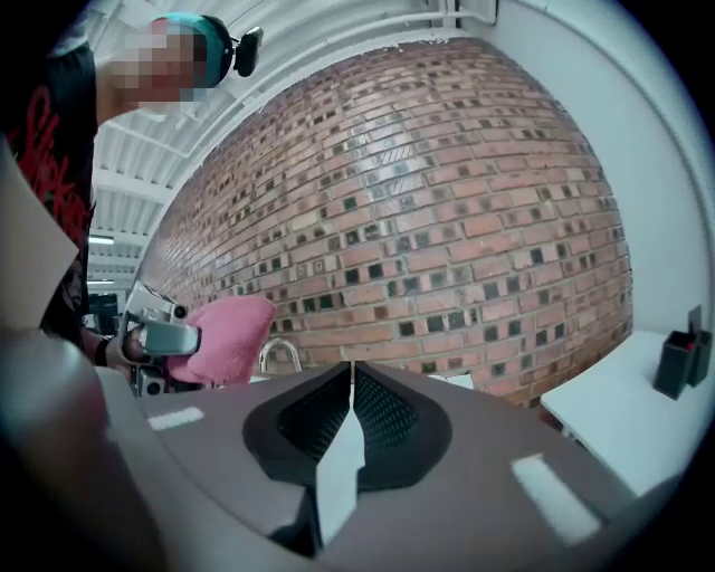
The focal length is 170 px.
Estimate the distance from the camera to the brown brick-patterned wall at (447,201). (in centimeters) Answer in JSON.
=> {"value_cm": 43.6}
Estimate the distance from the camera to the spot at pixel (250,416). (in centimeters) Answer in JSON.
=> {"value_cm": 4.4}
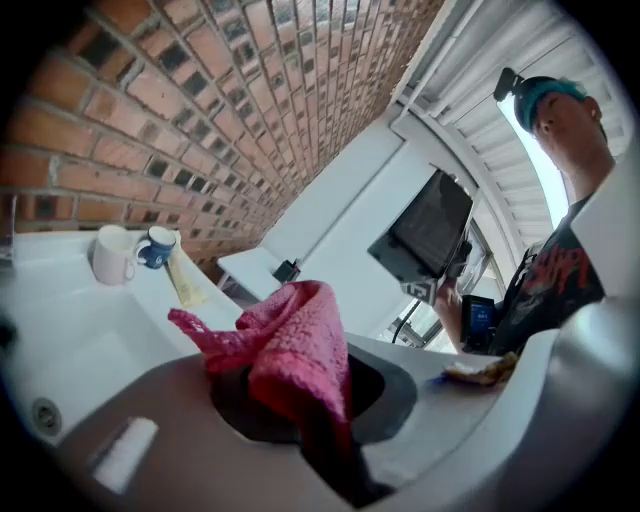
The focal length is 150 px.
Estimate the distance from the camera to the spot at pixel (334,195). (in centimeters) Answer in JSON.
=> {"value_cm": 120.5}
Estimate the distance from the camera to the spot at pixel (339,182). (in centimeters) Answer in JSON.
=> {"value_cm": 119.5}
